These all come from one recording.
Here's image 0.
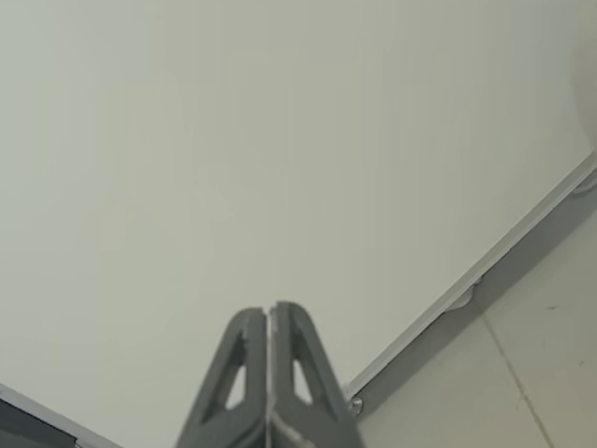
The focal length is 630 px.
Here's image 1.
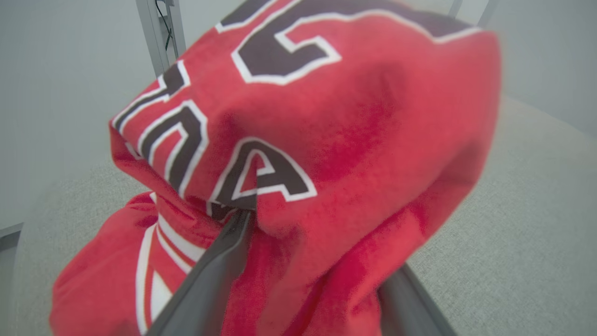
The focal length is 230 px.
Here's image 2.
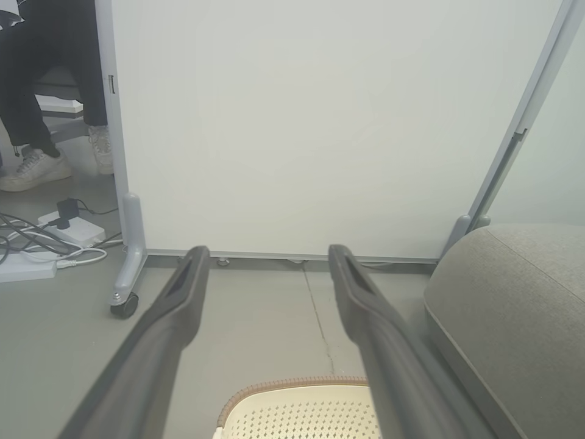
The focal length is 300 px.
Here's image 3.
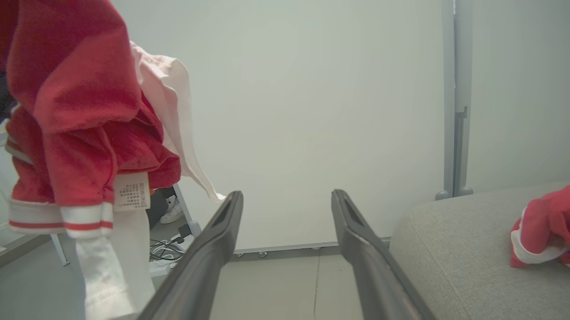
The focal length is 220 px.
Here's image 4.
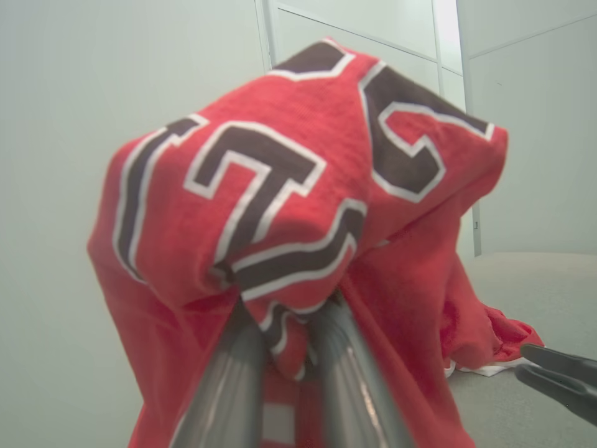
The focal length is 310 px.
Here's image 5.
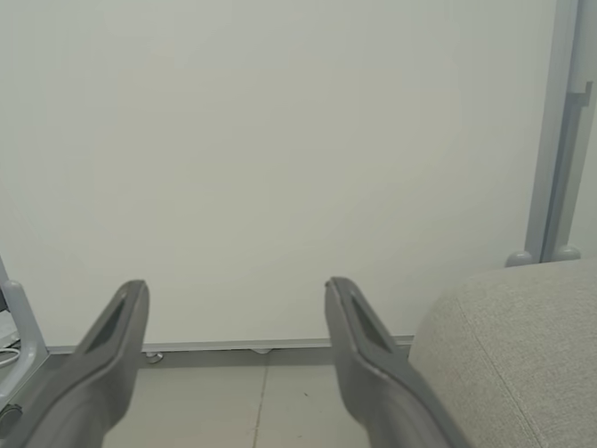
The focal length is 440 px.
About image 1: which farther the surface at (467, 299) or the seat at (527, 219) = seat at (527, 219)
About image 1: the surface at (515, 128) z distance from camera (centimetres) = 34.7
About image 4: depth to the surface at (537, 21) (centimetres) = 95.8
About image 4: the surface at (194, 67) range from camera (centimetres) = 62.4
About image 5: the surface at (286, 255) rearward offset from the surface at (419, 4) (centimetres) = 14.5
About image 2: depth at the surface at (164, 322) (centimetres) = 7.0
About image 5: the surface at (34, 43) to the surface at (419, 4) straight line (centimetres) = 55.7
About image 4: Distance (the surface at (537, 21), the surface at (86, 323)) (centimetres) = 149.6
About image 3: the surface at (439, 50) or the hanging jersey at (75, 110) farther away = surface at (439, 50)
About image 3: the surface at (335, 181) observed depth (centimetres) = 74.2
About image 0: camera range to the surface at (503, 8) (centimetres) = 67.8
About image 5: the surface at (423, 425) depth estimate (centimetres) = 7.5
